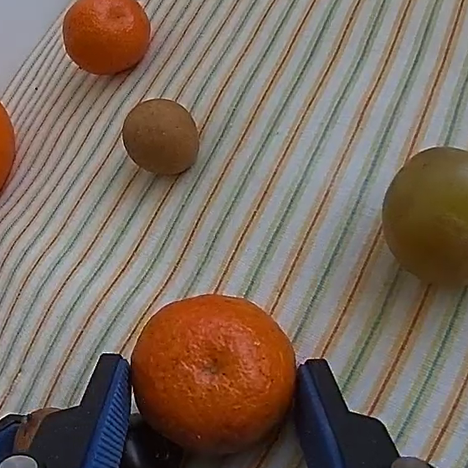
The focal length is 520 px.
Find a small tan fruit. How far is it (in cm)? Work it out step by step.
Position in the image: (159, 129)
Endpoints: (122, 137), (198, 137)
Size in the image = 198 − 122 = 76 px
Actual size ≈ 2.4 cm
Distance from the camera = focal length × actual size / size in the image = 520 × 2.4 / 76 = 16.4 cm
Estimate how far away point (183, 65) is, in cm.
19.0
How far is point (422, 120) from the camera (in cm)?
13.4
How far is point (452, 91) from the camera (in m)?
0.132
